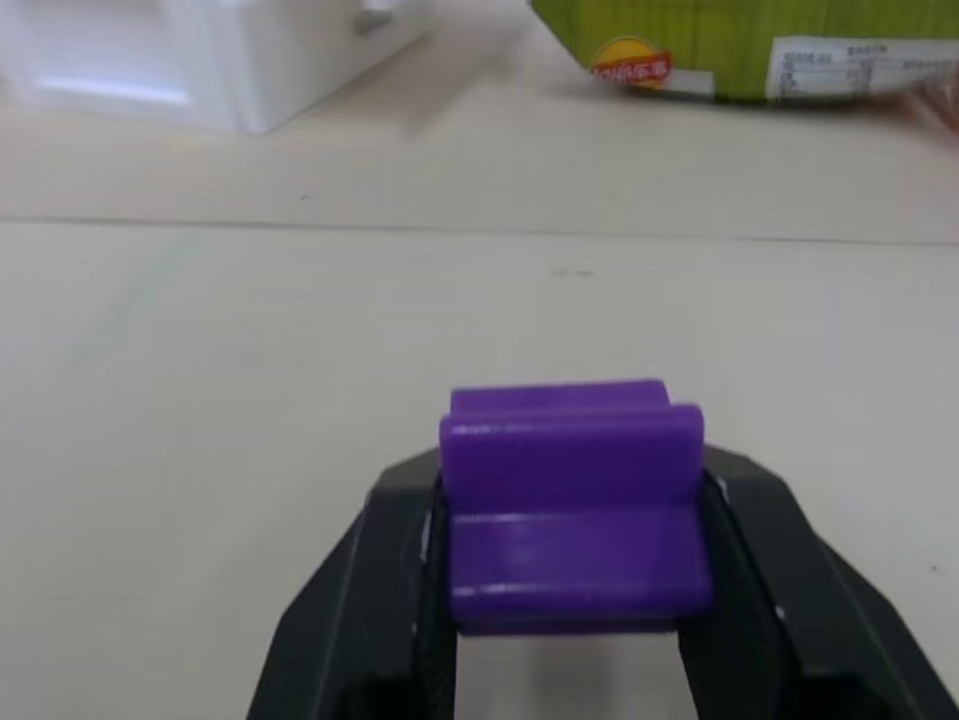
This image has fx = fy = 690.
Range to the purple block?
A) 325 mm
B) 77 mm
C) 158 mm
B
With the gripper opened to 40 mm, will the purple block fit between the fingers?
A) Yes
B) No
A
